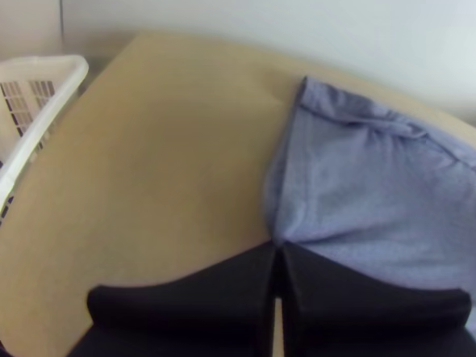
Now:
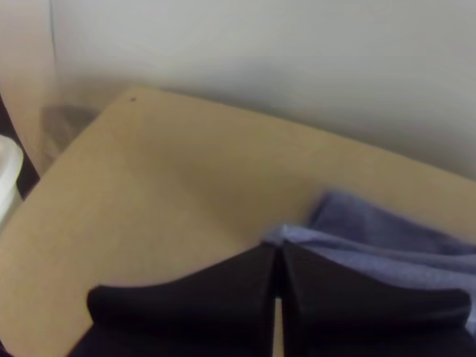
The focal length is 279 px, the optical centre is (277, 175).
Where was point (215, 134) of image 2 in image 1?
[203, 50]
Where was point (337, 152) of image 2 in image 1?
[270, 59]
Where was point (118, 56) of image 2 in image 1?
[123, 14]
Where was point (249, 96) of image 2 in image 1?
[218, 38]
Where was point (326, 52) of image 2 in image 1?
[267, 9]
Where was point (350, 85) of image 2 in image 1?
[283, 28]
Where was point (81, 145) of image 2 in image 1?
[123, 58]
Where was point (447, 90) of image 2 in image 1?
[348, 29]
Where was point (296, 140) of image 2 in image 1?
[247, 53]
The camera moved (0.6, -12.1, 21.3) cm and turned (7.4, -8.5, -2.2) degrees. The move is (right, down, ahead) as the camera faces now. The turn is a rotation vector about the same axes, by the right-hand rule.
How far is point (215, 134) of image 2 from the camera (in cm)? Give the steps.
Match in image 1: (203, 50)
Lens distortion: too large to triangulate
Depth by eye ≈ 25.9 cm
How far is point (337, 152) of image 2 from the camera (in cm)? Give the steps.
Match in image 1: (270, 59)
Lens distortion: too large to triangulate
Depth by eye ≈ 26.7 cm
